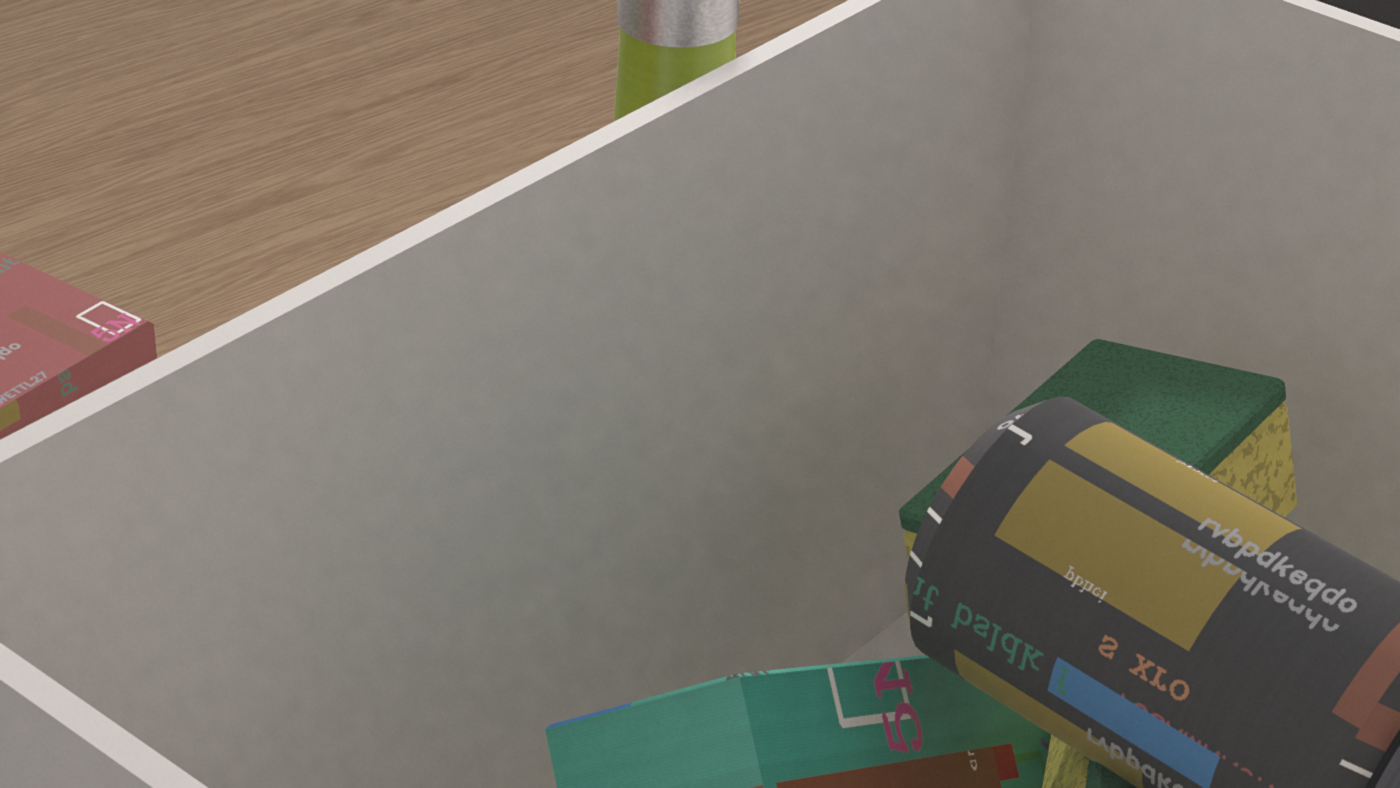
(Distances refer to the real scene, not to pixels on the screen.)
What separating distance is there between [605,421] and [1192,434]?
0.144m

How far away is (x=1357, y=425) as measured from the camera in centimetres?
70.1

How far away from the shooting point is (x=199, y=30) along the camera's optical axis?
3178 mm

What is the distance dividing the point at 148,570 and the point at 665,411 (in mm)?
164

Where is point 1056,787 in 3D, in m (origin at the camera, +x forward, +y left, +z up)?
(0.554, -0.075, -0.082)

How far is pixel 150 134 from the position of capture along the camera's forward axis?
9.723 feet

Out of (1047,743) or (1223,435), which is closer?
(1047,743)

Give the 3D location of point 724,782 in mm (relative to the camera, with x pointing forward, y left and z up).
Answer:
(501, -5, -74)

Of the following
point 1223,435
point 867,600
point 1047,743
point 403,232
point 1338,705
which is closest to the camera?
point 1338,705

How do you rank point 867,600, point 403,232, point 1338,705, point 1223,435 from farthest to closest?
point 867,600 > point 1223,435 > point 403,232 > point 1338,705

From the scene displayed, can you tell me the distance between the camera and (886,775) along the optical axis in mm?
534

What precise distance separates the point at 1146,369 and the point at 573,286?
6.42 inches

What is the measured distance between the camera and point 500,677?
64.1cm

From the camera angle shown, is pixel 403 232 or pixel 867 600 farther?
pixel 867 600

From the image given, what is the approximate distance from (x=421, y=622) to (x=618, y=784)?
107 mm

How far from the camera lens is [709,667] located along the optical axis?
28.33 inches

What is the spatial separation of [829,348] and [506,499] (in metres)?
0.124

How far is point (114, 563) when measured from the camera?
0.518m

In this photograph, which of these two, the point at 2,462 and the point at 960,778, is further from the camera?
the point at 960,778

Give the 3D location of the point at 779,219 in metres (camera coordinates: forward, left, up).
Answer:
(0.658, -0.020, 0.043)

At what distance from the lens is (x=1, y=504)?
488mm

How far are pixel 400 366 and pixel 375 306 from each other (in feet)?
0.063

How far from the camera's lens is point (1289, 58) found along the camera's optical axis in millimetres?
667
